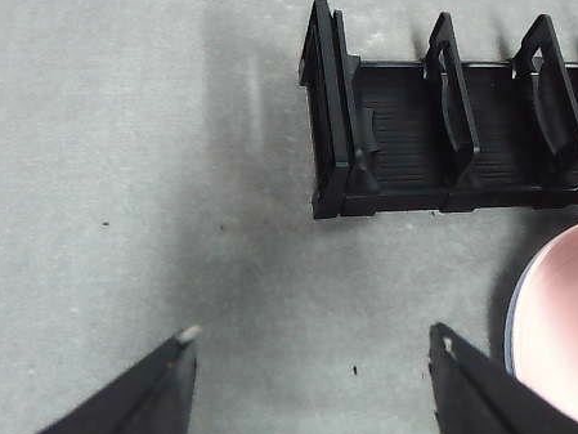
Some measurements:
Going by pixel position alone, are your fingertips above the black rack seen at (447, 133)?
No

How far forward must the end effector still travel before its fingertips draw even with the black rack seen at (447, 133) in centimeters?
28.6 cm

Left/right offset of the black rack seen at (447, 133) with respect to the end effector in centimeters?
Right: 8.9 cm

